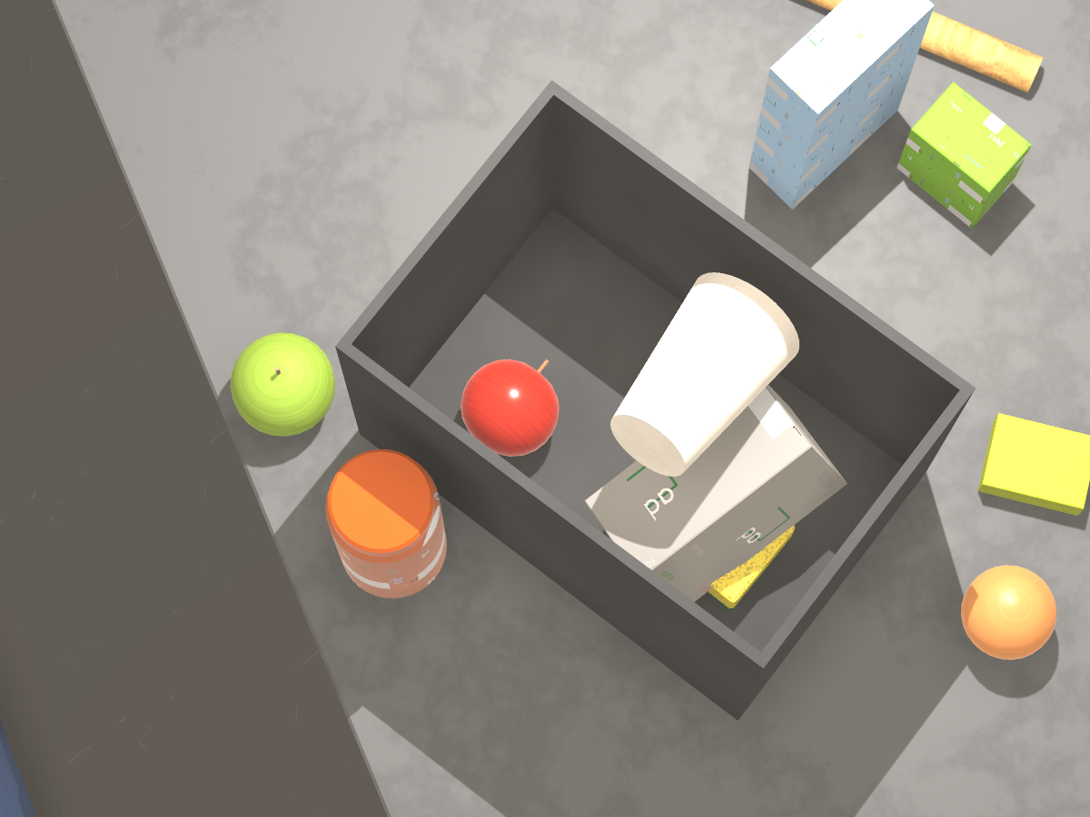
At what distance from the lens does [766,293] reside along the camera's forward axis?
173.0 cm

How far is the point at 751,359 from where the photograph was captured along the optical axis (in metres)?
1.695

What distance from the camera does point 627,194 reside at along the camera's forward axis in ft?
5.740

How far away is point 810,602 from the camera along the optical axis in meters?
1.608

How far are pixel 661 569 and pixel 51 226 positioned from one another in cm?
95.2

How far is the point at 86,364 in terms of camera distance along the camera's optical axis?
2.490 meters

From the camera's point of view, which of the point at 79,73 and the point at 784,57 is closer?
the point at 784,57

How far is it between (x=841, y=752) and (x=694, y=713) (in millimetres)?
94

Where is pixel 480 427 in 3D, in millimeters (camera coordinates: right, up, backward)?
(-40, -12, -1804)

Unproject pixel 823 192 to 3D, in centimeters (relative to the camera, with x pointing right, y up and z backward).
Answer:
(18.1, 14.0, -189.4)

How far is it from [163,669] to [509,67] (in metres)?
0.738

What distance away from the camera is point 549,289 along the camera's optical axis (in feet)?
6.155

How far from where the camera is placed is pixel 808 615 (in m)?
1.689

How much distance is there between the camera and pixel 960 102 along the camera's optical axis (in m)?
1.826

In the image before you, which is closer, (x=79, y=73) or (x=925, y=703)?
(x=925, y=703)

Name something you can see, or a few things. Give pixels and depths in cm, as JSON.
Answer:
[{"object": "jar", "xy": [387, 523], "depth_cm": 169.4}, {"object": "ball", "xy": [1008, 612], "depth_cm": 177.1}]

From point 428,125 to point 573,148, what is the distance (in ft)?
0.622

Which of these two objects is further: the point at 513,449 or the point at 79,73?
the point at 79,73
